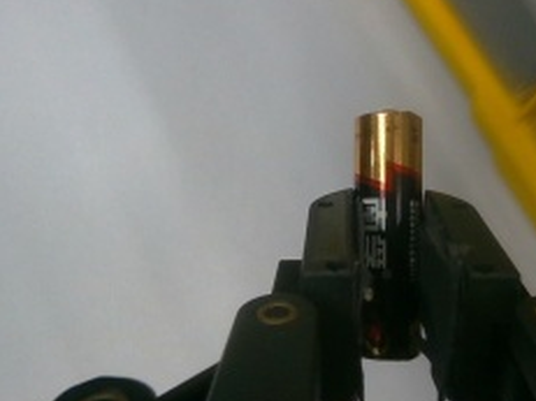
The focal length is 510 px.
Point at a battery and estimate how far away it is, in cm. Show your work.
Location: (388, 128)
Endpoints: (388, 112), (388, 358)
Span in pixels = 358 - 112 = 246 px
Actual span ≈ 4.3 cm
Depth = focal length * actual span / span in pixels = 510 * 4.3 / 246 = 8.9 cm
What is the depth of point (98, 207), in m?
0.24
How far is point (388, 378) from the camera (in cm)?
22.3
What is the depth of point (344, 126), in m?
0.25
